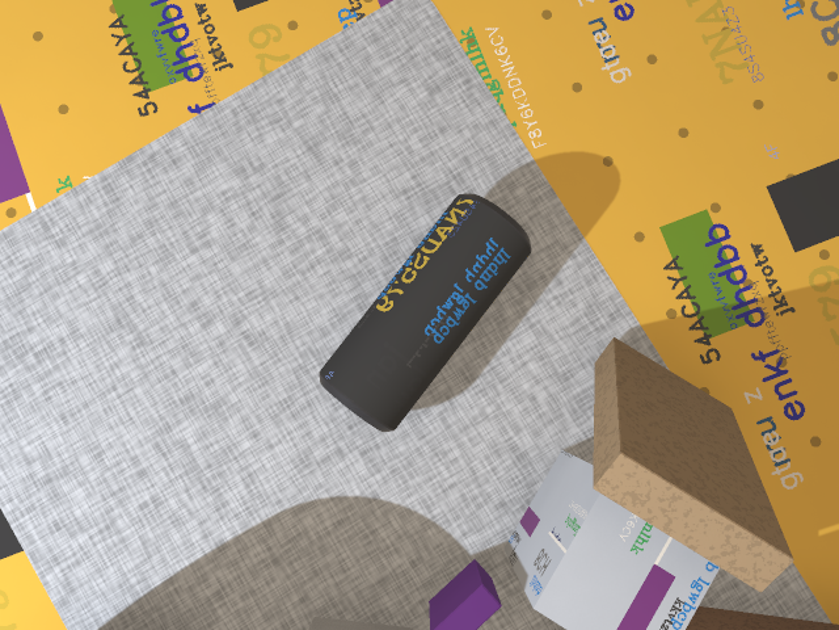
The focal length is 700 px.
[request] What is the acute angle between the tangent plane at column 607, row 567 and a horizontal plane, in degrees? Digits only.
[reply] 0
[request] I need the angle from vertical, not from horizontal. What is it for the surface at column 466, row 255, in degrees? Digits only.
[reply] 89
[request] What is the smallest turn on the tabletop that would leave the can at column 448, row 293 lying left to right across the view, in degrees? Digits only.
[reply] 52
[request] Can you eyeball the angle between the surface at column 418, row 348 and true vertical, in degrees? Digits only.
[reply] 68
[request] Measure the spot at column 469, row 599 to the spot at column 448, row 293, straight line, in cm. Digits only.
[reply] 15.6
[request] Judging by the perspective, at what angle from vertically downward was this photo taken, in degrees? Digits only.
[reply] 5
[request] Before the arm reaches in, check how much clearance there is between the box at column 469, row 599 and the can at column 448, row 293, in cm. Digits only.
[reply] 8.8
